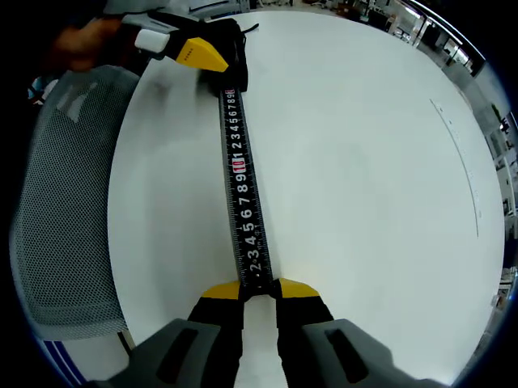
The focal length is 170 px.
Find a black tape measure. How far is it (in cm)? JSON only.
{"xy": [247, 225], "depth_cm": 12.0}
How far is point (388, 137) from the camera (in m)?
0.153
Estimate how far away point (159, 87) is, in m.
0.190
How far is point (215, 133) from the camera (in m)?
0.160
